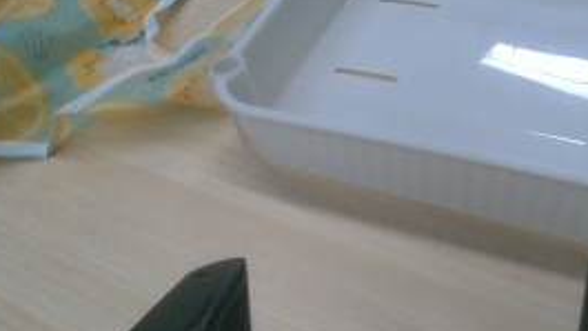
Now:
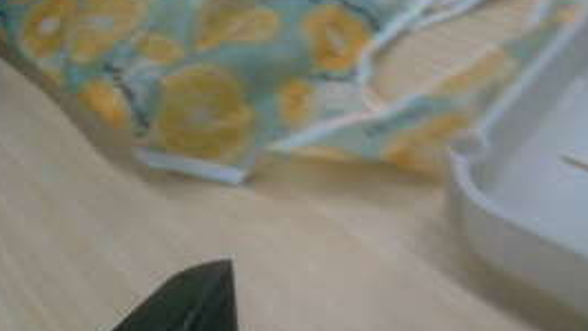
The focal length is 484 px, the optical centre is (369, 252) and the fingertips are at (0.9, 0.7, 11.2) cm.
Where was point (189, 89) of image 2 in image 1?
out of view
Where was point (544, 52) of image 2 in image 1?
out of view
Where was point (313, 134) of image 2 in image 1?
[99, 90]
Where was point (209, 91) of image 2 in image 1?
out of view
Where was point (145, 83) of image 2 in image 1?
out of view
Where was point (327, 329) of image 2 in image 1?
[144, 257]
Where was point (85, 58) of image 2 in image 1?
out of view
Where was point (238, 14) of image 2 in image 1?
out of view
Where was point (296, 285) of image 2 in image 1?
[111, 228]
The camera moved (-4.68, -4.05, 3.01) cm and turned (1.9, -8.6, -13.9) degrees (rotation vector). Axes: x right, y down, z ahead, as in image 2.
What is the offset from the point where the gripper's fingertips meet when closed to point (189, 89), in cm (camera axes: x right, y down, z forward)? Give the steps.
Same point in image 1: out of view, so can't triangulate
Estimated depth ≈ 23.6 cm
Right of the camera = (x − centre x) × depth / focal length = (189 − 369) × 23.6 / 484 = -8.8 cm
Down from the camera = (y − centre y) × depth / focal length = (89 − 252) × 23.6 / 484 = -7.9 cm
From the fingertips = (right, down, depth) − fingertips = (-8.8, -7.9, 23.6) − (0.9, 0.7, 11.2) = (-9.7, -8.6, 12.4) cm
Between the fingers? no
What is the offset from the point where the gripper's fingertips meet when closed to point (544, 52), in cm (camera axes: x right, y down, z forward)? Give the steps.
Same point in image 1: out of view, so can't triangulate
Estimated depth ≈ 20.6 cm
Right of the camera = (x − centre x) × depth / focal length = (544 − 369) × 20.6 / 484 = 7.4 cm
Down from the camera = (y − centre y) × depth / focal length = (52 − 252) × 20.6 / 484 = -8.5 cm
From the fingertips = (right, down, depth) − fingertips = (7.4, -8.5, 20.6) − (0.9, 0.7, 11.2) = (6.5, -9.2, 9.4) cm
Between the fingers? no
